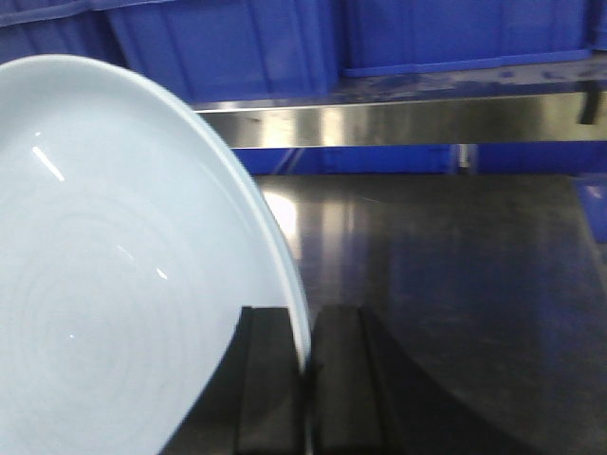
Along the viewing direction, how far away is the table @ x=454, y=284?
17.2 inches
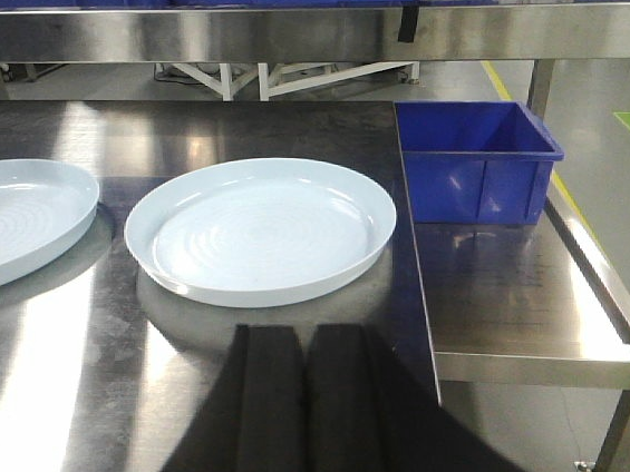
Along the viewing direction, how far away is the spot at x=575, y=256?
42.3 inches
